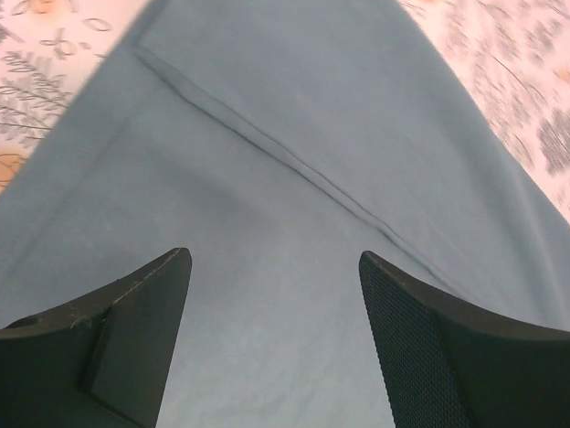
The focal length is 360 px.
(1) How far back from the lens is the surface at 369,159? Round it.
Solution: 23 centimetres.
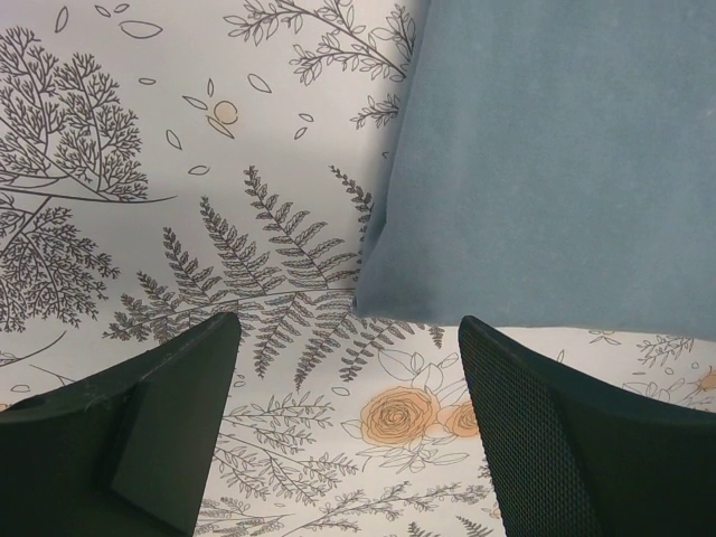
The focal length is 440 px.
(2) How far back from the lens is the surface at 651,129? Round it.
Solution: 15 centimetres.
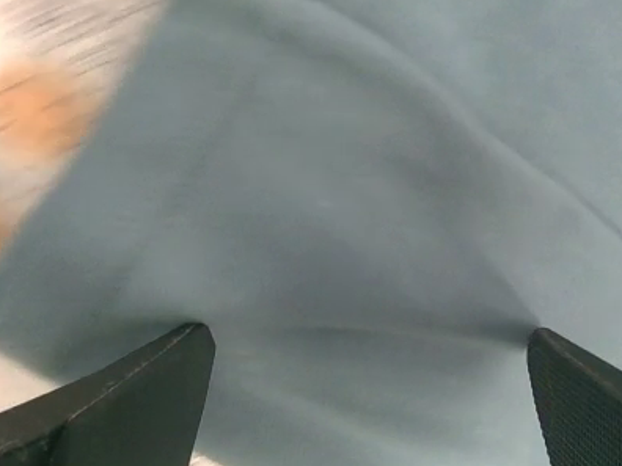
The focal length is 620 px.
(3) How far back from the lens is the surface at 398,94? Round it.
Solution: 14 centimetres.
